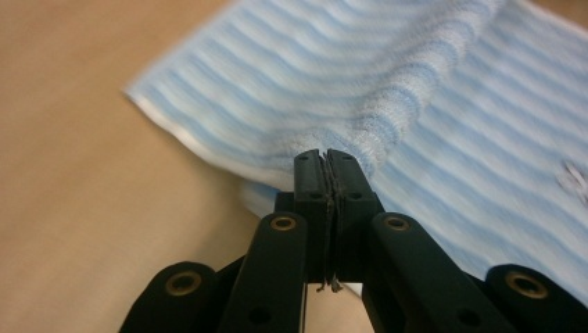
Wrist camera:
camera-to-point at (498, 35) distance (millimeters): 233
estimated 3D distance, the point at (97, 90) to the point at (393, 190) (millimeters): 206
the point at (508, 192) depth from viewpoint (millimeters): 185
